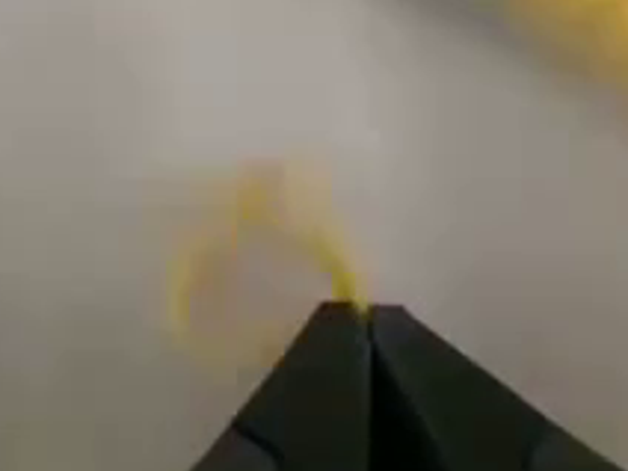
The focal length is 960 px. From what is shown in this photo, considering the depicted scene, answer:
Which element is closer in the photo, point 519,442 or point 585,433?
point 519,442

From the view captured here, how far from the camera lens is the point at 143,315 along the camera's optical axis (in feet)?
0.417

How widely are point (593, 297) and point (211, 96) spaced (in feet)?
0.194

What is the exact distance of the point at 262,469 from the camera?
0.224 feet

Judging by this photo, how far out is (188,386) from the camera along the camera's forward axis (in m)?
0.128

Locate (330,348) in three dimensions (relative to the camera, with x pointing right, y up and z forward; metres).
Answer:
(0.001, -0.011, 0.092)

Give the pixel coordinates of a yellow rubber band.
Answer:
[247, 274]

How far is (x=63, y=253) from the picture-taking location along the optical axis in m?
0.126

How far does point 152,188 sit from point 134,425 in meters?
0.031

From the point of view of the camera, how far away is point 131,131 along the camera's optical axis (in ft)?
0.420

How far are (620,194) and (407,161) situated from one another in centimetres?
3.1

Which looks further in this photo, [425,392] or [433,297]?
[433,297]

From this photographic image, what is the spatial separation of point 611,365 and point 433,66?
4.8cm

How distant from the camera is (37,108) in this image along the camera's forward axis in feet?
0.415

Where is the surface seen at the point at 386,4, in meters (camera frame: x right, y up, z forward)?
(0.010, 0.032, 0.133)

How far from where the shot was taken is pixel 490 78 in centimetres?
13.4

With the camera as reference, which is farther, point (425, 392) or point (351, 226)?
point (351, 226)

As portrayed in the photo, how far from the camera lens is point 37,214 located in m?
0.126
